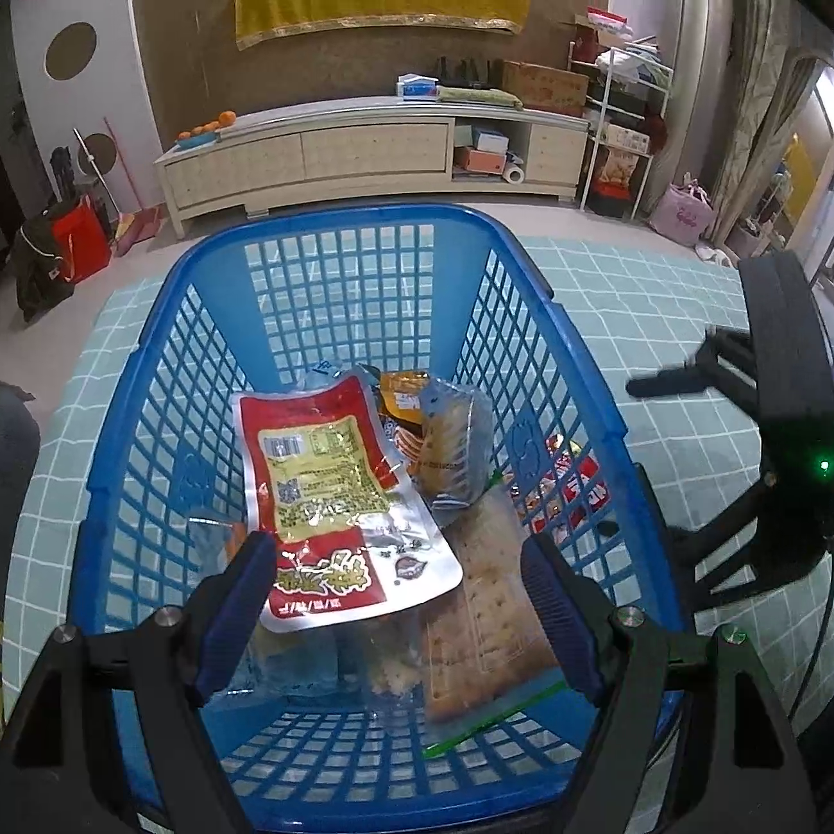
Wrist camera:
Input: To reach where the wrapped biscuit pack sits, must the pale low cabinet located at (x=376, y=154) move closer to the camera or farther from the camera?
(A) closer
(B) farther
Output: (A) closer
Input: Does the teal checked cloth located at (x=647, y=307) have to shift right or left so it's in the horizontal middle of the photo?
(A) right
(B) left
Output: (B) left
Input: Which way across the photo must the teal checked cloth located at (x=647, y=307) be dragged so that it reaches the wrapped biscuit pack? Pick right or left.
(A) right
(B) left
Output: (B) left
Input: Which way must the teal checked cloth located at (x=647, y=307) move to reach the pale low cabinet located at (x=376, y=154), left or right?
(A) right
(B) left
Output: (B) left
